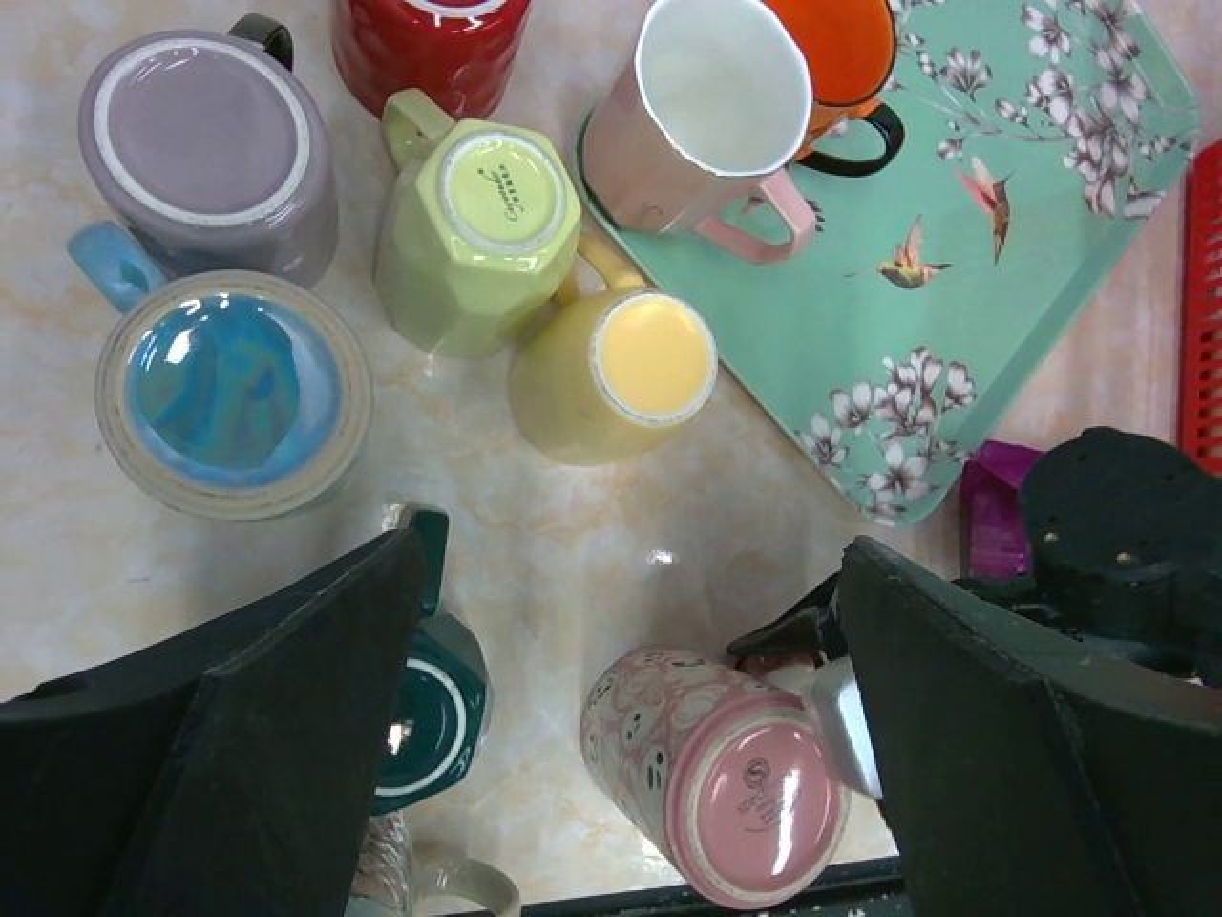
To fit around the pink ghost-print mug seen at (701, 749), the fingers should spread 7.9 cm.
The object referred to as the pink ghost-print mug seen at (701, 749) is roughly 13.4 cm long.
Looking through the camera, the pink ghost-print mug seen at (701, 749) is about 27.7 cm away.
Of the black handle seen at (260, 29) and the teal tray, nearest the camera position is the black handle.
